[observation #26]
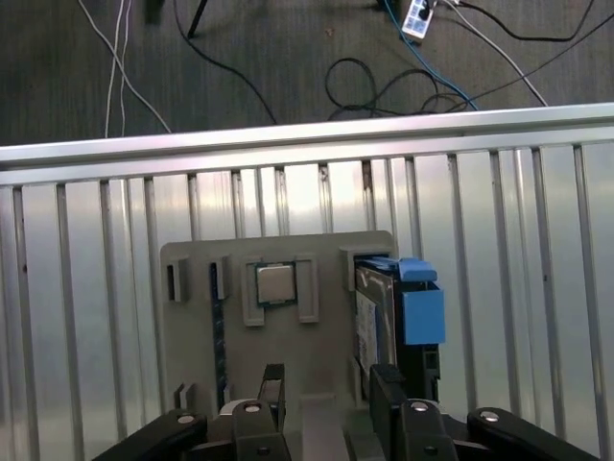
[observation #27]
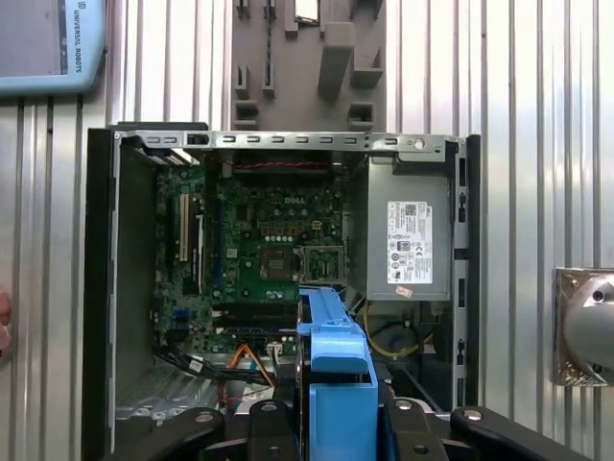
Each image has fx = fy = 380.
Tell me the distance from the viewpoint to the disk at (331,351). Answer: around 125 millimeters
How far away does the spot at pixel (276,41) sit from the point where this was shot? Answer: around 516 millimeters
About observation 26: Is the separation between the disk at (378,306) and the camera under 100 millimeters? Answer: no
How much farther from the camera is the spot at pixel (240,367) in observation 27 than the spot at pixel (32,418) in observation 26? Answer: 115 millimeters
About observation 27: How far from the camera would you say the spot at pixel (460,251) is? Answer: around 352 millimeters
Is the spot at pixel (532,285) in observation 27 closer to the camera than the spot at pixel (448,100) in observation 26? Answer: yes
